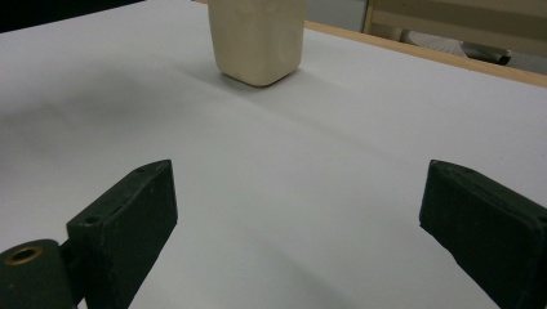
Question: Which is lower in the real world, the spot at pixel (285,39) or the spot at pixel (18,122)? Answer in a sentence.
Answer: It's the spot at pixel (18,122).

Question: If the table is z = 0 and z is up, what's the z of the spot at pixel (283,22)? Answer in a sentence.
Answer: It's 6.5 cm up.

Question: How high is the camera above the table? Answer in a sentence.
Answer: The camera is at 15.1 cm.

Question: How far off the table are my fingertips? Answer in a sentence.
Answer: The tips are 7.0 cm up.

